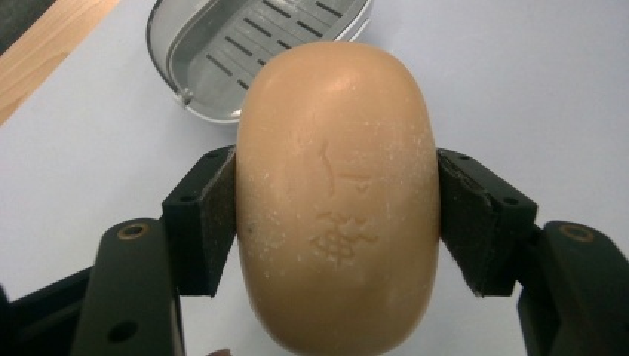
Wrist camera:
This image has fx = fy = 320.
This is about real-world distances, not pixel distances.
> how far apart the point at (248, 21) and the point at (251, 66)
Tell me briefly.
Estimated: 0.032 m.
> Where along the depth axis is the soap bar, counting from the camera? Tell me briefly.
Its depth is about 0.077 m.
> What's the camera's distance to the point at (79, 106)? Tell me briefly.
Somewhere near 0.226 m.
